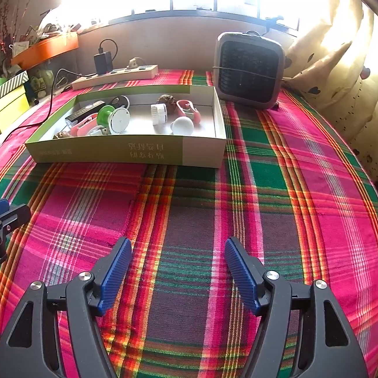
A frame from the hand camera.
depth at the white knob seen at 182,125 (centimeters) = 18.6
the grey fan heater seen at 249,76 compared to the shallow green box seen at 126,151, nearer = shallow green box
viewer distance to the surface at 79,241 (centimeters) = 11.8
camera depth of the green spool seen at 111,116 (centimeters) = 18.3
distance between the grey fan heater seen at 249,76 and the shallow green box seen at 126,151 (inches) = 8.9
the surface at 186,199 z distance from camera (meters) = 0.149
